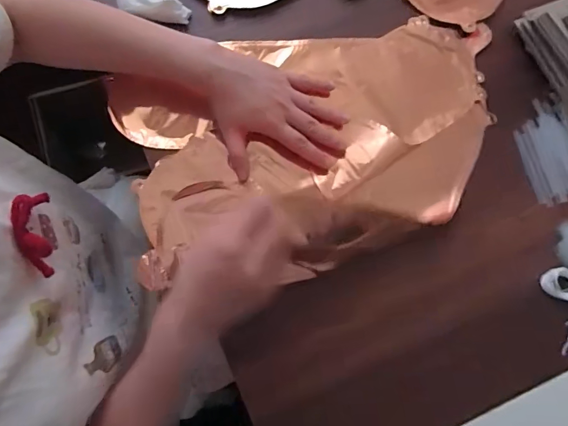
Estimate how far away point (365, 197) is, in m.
0.42
